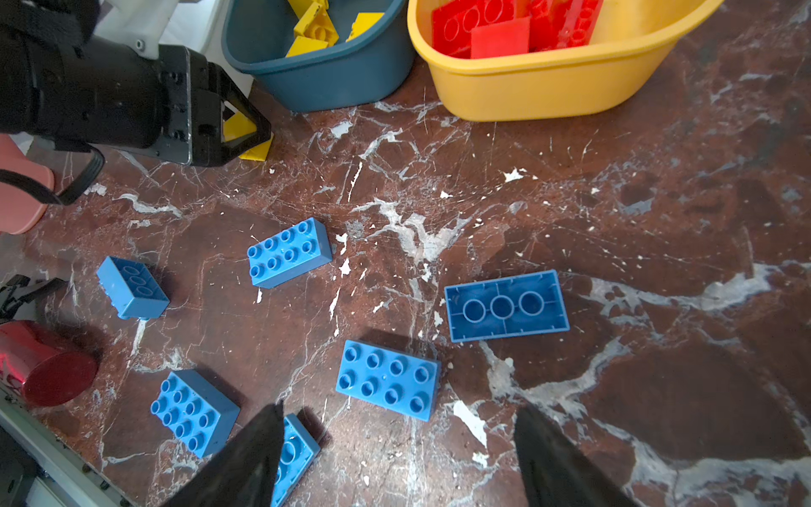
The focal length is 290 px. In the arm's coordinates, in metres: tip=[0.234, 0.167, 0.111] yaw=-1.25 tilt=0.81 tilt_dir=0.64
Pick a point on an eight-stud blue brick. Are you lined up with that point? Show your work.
Eight-stud blue brick: pixel (389, 379)
Spot straight below the gripper: (436, 385)
Error right in the image ≈ -0.029 m
Error up in the image ≈ 0.002 m
Image right, in the arm's axes = (cos(yaw), sin(yaw)) = (cos(-1.25), sin(-1.25)) = (0.315, -0.949)
Image up, in the arm's axes = (-sin(yaw), cos(yaw)) = (0.949, 0.315)
Move = error right × image right + error up × image up = -0.029 × (0.315, -0.949) + 0.002 × (0.949, 0.315) = (-0.007, 0.028) m
New position = tip + move = (0.234, 0.167) + (-0.007, 0.028) = (0.227, 0.195) m
Length of the move = √((-0.007)² + 0.028²) = 0.029 m
Lined up (within 0.02 m)? 0.029 ≥ 0.02, so no
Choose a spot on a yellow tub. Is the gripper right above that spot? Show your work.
Yellow tub: pixel (548, 88)
Spot straight below the gripper: (436, 385)
Error right in the image ≈ 0.080 m
Error up in the image ≈ 0.158 m
Image right, in the arm's axes = (cos(yaw), sin(yaw)) = (cos(-1.25), sin(-1.25)) = (0.315, -0.949)
Image up, in the arm's axes = (-sin(yaw), cos(yaw)) = (0.949, 0.315)
Move = error right × image right + error up × image up = 0.080 × (0.315, -0.949) + 0.158 × (0.949, 0.315) = (0.175, -0.026) m
New position = tip + move = (0.234, 0.167) + (0.175, -0.026) = (0.409, 0.141) m
Length of the move = √(0.175² + (-0.026)²) = 0.177 m
Lined up (within 0.02 m)? 0.177 ≥ 0.02, so no
